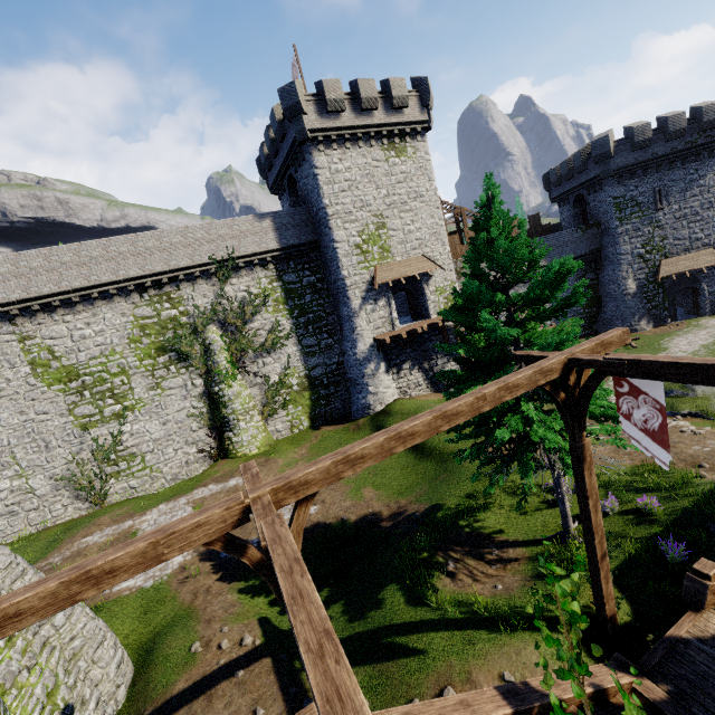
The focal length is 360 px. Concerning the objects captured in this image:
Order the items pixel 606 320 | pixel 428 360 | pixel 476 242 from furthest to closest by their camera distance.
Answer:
1. pixel 606 320
2. pixel 428 360
3. pixel 476 242

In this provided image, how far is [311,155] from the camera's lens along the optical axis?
78.8 ft

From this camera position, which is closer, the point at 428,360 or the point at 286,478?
the point at 286,478

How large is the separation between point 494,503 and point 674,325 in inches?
1188

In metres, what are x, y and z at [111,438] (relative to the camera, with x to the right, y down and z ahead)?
(-15.84, 5.21, 22.98)

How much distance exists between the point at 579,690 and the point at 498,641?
28.7 feet

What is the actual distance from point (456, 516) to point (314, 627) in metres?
12.5

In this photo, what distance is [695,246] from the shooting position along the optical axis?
3114 centimetres

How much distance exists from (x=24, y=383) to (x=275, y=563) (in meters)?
26.0

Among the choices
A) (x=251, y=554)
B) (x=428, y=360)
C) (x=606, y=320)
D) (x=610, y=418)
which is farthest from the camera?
(x=606, y=320)

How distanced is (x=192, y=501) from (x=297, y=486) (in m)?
18.9

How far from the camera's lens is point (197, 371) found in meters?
24.8

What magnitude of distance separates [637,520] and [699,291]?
32.0 m

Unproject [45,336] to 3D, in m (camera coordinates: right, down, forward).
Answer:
(-18.63, -1.23, 21.33)

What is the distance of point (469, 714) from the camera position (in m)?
4.66

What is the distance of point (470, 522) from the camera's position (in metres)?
13.2

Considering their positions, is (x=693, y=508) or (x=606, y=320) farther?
(x=606, y=320)

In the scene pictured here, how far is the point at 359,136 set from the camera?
24.8 metres

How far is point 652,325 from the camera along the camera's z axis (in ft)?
107

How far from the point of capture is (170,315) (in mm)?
23875

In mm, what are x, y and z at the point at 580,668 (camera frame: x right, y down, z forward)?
(1039, 1451, 1667)

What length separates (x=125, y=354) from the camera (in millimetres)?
23000
